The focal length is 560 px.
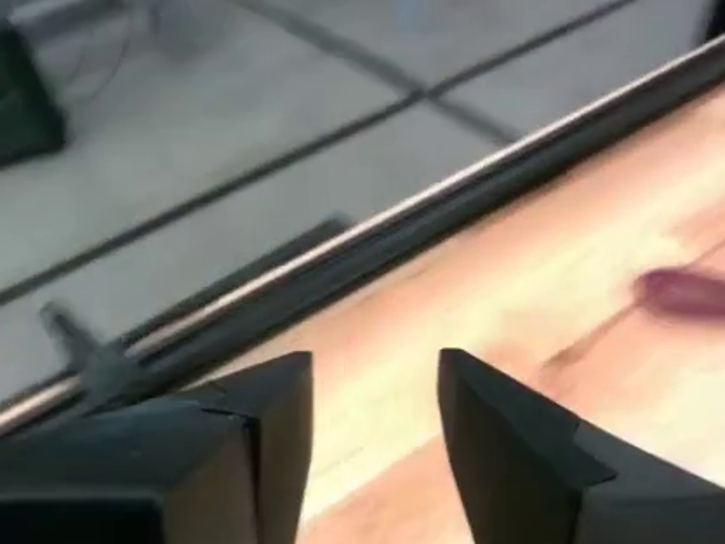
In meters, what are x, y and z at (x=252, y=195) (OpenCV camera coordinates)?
(-0.367, -0.254, 1.853)

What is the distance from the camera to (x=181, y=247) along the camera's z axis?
170.9cm

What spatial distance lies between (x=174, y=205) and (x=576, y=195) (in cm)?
170.3

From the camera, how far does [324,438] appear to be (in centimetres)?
25.1

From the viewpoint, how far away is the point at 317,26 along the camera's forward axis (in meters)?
2.813

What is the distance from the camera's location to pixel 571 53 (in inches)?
89.94

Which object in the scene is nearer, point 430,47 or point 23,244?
point 23,244

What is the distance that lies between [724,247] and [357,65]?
232.1cm

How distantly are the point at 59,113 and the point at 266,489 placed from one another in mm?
2638

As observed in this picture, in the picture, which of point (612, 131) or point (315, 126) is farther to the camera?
point (315, 126)

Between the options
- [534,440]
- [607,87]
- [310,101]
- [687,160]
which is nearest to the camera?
[534,440]

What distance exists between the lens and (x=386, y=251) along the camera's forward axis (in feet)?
1.043

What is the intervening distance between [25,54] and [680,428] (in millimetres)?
2466

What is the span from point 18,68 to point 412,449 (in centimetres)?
238.2

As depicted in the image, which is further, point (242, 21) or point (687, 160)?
point (242, 21)

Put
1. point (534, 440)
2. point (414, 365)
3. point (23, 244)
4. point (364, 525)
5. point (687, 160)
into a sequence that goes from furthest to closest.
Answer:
point (23, 244) > point (687, 160) > point (414, 365) > point (364, 525) > point (534, 440)

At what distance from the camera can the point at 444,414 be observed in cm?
10.2

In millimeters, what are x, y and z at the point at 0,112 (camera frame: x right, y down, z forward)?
(-1404, -622, 2078)

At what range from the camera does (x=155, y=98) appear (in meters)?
2.474

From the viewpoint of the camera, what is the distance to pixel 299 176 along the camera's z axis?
1902 millimetres

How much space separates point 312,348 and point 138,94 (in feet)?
8.529

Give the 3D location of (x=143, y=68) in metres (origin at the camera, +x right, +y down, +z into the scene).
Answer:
(-1.092, -1.011, 2.726)

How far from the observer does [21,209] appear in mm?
1972
